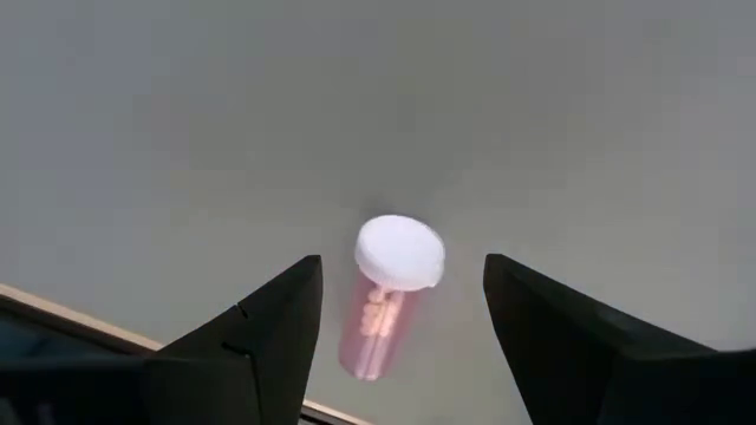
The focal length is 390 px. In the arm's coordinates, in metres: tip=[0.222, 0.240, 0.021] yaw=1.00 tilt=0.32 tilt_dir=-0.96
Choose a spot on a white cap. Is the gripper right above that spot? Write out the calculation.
White cap: at (388, 283)
Where the gripper would land: (411, 267)
Error right in the image ≈ -0.006 m
Error up in the image ≈ -0.004 m
Image right, in the arm's axes = (cos(yaw), sin(yaw)) = (cos(1.00), sin(1.00)) = (0.540, 0.841)
Image up, in the arm's axes = (-sin(yaw), cos(yaw)) = (-0.841, 0.540)
Move = error right × image right + error up × image up = -0.006 × (0.540, 0.841) + (-0.004) × (-0.841, 0.540) = (0.000, -0.007) m
Goal = tip + move = (0.222, 0.240) + (0.000, -0.007) = (0.222, 0.233) m
Length of the move = √(0.000² + (-0.007)²) = 0.007 m
Lined up (within 0.02 m)? 0.007 < 0.02, so yes
